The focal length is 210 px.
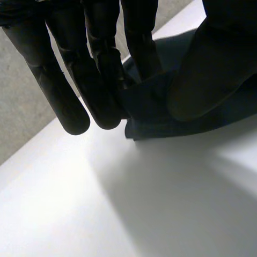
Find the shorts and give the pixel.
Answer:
(147, 115)

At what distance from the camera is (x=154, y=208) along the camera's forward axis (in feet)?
0.500

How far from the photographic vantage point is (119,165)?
0.217 meters

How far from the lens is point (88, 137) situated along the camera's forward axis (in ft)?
1.029

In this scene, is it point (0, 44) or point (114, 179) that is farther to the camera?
point (0, 44)

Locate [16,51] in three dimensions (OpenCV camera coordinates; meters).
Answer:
(-0.248, -0.171, 0.467)

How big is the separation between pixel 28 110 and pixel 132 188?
0.419 m

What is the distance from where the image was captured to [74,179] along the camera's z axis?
25.0 cm

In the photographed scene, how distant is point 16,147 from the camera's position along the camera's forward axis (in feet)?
1.700

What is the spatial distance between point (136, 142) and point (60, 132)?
0.237 metres

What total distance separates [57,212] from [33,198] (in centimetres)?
7.6

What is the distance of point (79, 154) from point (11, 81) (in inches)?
12.10

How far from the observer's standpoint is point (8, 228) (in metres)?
0.258

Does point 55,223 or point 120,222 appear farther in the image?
point 55,223

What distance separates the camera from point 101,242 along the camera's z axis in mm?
159

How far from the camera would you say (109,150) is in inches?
9.83

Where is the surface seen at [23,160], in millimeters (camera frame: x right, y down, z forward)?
(-211, 64, 426)

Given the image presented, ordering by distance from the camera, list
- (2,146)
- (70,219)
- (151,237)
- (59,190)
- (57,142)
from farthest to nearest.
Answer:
(2,146), (57,142), (59,190), (70,219), (151,237)
